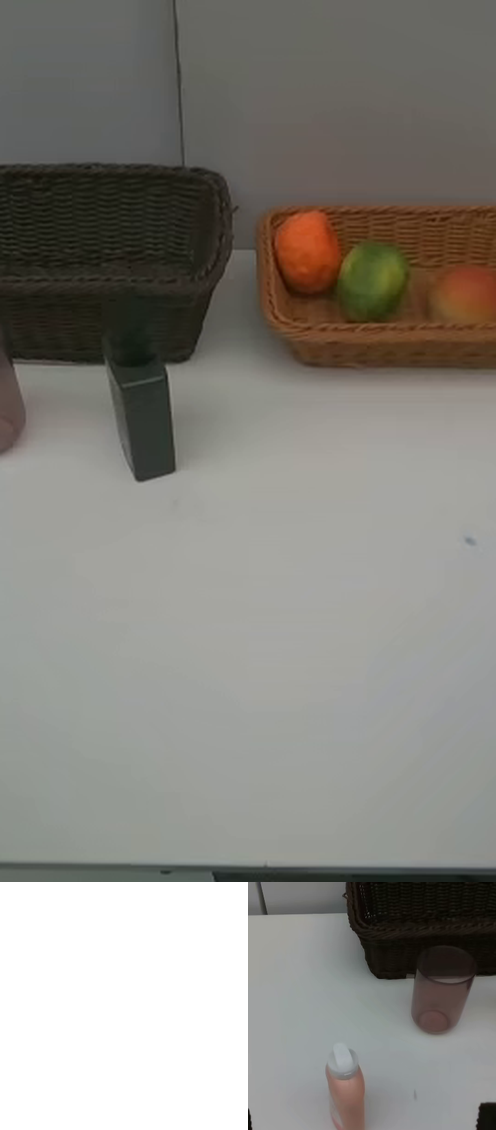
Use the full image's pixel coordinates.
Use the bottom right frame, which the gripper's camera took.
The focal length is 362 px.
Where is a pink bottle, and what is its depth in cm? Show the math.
Pixel: (345, 1090)
Edge pixels: (329, 1092), (364, 1088)
Size in pixels = √((364 − 329)² + (1092 − 1088)²) = 35 px
Actual size ≈ 3.3 cm
Distance from the camera = focal length × actual size ÷ size in pixels = 362 × 3.3 ÷ 35 = 34.1 cm
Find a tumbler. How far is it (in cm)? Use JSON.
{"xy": [442, 989], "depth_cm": 40.4}
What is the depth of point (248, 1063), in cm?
44.8
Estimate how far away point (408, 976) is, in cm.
53.8
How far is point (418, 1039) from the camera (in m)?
0.47
